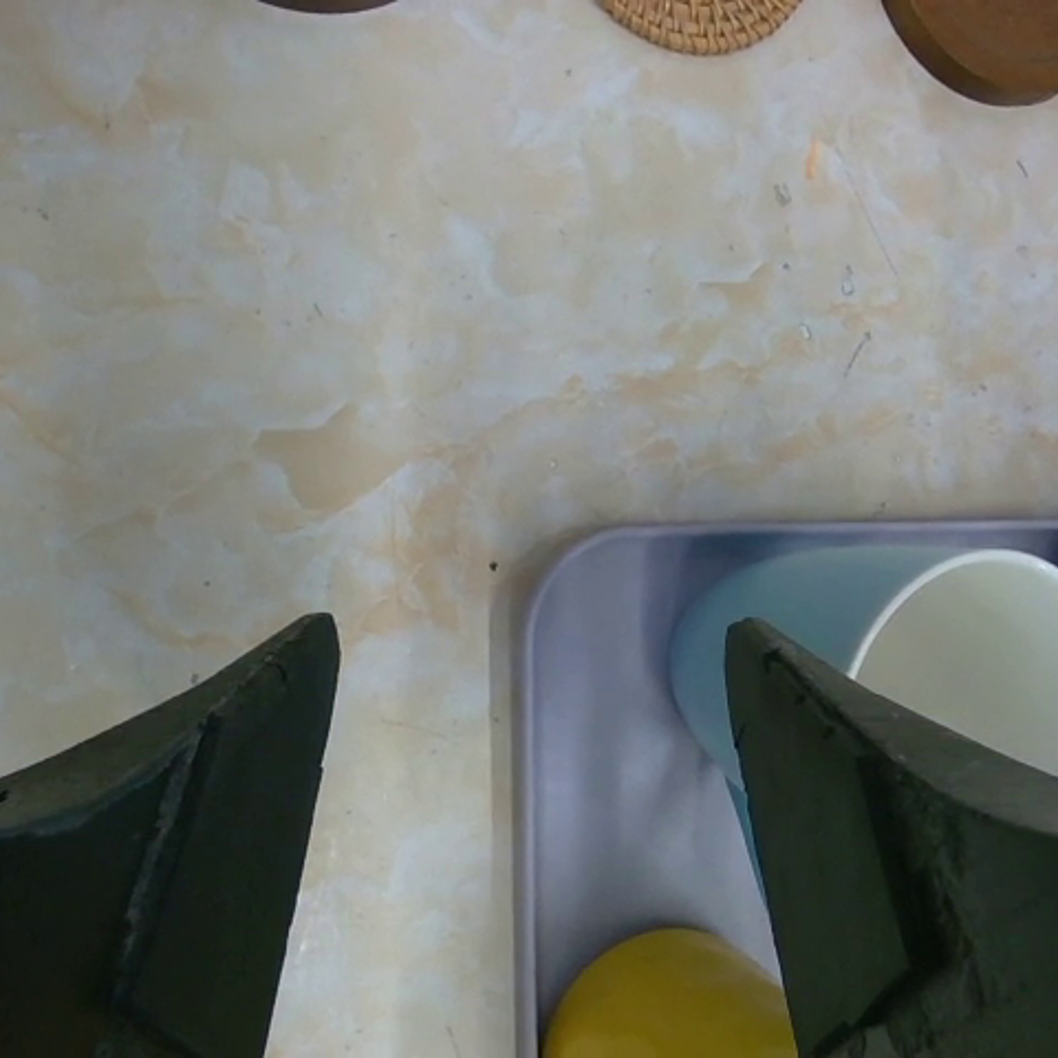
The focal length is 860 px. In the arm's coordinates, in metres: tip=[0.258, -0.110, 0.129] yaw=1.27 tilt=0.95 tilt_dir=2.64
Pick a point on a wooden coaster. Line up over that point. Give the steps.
Wooden coaster: at (1008, 54)
Where the gripper would land: (432, 612)
Error right in the picture ≈ 0.204 m
Error up in the picture ≈ 0.198 m
Picture right, in the arm's axes = (cos(yaw), sin(yaw)) = (cos(1.27), sin(1.27)) = (0.296, 0.955)
Picture up, in the arm's axes = (-sin(yaw), cos(yaw)) = (-0.955, 0.296)
Move = error right * picture right + error up * picture up = 0.204 * (0.296, 0.955) + 0.198 * (-0.955, 0.296) = (-0.129, 0.253) m
Target = tip + move = (0.258, -0.110) + (-0.129, 0.253) = (0.129, 0.143) m
Length of the move = sqrt((-0.129)^2 + 0.253^2) = 0.284 m
Lined up before moving (within 0.02 m)? 0.284 >= 0.02, so no
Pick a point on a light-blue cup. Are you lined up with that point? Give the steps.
Light-blue cup: at (984, 640)
Where the gripper would land: (432, 612)
Error right in the picture ≈ 0.133 m
Error up in the picture ≈ -0.006 m
Picture right, in the arm's axes = (cos(yaw), sin(yaw)) = (cos(1.27), sin(1.27)) = (0.296, 0.955)
Picture up, in the arm's axes = (-sin(yaw), cos(yaw)) = (-0.955, 0.296)
Move = error right * picture right + error up * picture up = 0.133 * (0.296, 0.955) + (-0.006) * (-0.955, 0.296) = (0.045, 0.125) m
Target = tip + move = (0.258, -0.110) + (0.045, 0.125) = (0.303, 0.015) m
Length of the move = sqrt(0.045^2 + 0.125^2) = 0.133 m
Lined up (within 0.02 m)? 0.133 >= 0.02, so no
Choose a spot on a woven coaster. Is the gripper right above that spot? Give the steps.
Woven coaster: at (688, 31)
Where the gripper would land: (432, 612)
Error right in the picture ≈ 0.080 m
Error up in the picture ≈ 0.187 m
Picture right, in the arm's axes = (cos(yaw), sin(yaw)) = (cos(1.27), sin(1.27)) = (0.296, 0.955)
Picture up, in the arm's axes = (-sin(yaw), cos(yaw)) = (-0.955, 0.296)
Move = error right * picture right + error up * picture up = 0.080 * (0.296, 0.955) + 0.187 * (-0.955, 0.296) = (-0.155, 0.132) m
Target = tip + move = (0.258, -0.110) + (-0.155, 0.132) = (0.103, 0.022) m
Length of the move = sqrt((-0.155)^2 + 0.132^2) = 0.204 m
Lined up (within 0.02 m)? 0.204 >= 0.02, so no
